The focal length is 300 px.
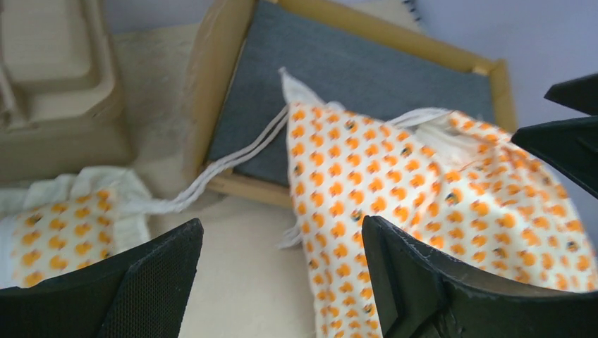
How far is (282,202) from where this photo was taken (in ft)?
1.28

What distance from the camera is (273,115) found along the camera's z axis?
0.44 metres

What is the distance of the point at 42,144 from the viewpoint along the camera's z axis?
1.029 ft

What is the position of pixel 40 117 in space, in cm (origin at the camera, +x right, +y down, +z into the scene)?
(-21.8, -4.5, 24.8)

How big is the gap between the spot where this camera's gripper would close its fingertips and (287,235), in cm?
31.3

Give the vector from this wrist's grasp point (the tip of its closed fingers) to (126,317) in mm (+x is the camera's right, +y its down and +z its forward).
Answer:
(-38, 14, -70)

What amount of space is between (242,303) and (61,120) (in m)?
0.29

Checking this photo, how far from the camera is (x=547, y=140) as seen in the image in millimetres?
211

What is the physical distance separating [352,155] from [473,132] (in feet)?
0.62

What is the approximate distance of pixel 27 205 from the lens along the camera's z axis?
0.36 meters

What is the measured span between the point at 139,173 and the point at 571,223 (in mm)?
554

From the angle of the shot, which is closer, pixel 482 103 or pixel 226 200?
pixel 226 200

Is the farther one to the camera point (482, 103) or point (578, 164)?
point (482, 103)

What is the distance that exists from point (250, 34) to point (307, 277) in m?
0.38

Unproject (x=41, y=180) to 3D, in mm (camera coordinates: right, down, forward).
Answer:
(-333, 11, 380)

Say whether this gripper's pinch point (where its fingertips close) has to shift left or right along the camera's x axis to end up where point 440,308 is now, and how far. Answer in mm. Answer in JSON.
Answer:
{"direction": "right", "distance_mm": 41}

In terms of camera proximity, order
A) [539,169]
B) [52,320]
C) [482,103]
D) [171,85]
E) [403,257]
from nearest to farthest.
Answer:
[52,320] < [403,257] < [539,169] < [171,85] < [482,103]

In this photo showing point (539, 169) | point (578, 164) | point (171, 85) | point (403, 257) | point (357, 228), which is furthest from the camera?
point (171, 85)

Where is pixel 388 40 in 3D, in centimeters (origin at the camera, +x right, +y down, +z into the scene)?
(15.7, -24.4, 56.1)

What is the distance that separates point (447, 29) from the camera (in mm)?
728

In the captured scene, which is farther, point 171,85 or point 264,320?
point 171,85

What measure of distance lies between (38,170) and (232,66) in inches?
10.72

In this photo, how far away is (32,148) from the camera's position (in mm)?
314

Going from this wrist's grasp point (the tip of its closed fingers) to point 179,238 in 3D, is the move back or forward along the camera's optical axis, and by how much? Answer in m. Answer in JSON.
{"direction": "back", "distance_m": 0.037}

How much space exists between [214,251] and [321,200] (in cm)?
18.9

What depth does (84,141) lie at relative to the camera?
330 mm

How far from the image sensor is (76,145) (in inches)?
13.13
